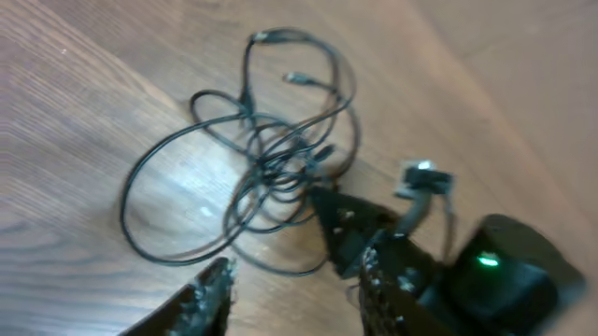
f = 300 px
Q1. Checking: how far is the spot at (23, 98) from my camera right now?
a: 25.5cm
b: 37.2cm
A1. a

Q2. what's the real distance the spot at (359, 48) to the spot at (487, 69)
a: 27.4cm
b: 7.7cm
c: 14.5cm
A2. a

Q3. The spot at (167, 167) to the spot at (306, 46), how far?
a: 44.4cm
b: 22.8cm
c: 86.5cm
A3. b

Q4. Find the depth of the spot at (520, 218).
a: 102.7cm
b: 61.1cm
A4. b

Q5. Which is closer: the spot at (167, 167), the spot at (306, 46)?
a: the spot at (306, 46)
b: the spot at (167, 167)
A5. b

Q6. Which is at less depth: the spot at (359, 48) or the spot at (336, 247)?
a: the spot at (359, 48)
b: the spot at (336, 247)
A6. b

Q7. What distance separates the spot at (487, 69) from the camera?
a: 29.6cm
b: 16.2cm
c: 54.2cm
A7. c

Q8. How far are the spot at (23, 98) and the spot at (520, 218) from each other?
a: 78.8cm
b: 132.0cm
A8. a

